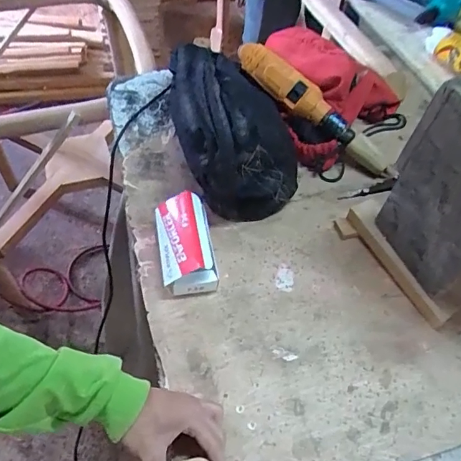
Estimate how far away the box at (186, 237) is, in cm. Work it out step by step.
Edge pixels: (177, 194), (194, 294)
Actual size across the view ≈ 14.2 cm
Size in the image = √((194 - 177)² + (294 - 194)²) = 101 px
Focal length ≈ 450 px
Distance from the camera = focal length · actual size / size in the image = 450 · 14.2 / 101 = 63.3 cm
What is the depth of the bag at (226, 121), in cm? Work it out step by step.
Edge pixels: (186, 43), (272, 215)
Actual size across the view ≈ 31.7 cm
Size in the image = √((272 - 186)² + (215 - 43)²) = 192 px
Distance from the camera = focal length · actual size / size in the image = 450 · 31.7 / 192 = 74.3 cm
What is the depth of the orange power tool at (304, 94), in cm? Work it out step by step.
Edge pixels: (241, 46), (352, 140)
Actual size across the view ≈ 25.0 cm
Size in the image = √((352 - 241)² + (140 - 46)²) = 145 px
Distance from the camera = focal length · actual size / size in the image = 450 · 25.0 / 145 = 77.6 cm
